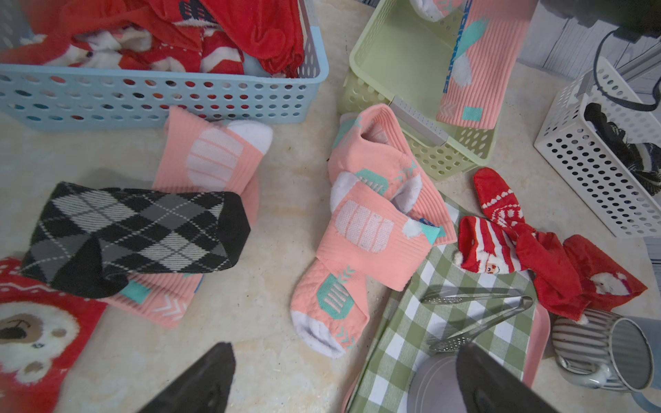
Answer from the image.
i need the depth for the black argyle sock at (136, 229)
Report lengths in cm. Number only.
20.4

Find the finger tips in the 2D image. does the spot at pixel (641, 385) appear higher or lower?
lower

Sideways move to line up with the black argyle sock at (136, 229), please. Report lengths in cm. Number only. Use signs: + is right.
-17.9

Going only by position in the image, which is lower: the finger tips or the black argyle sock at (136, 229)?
the finger tips

